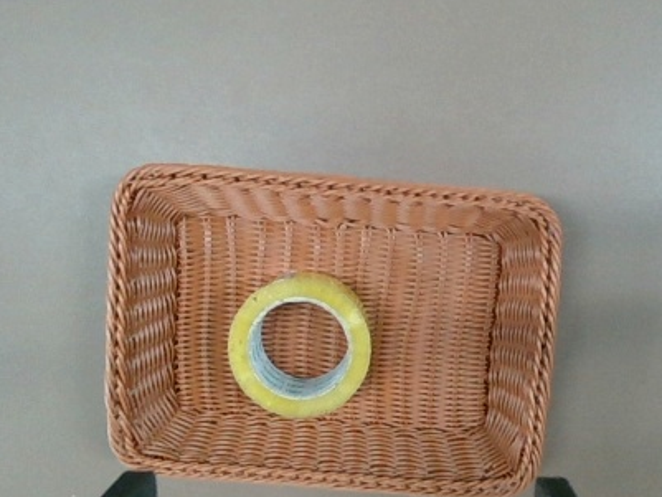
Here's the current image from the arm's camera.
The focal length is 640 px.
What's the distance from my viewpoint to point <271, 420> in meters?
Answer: 0.561 m
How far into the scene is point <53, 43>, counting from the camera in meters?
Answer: 0.554 m
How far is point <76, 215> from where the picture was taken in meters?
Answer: 0.563 m
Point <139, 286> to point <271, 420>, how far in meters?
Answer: 0.160 m
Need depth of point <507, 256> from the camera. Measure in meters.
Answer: 0.529 m
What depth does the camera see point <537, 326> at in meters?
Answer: 0.488 m
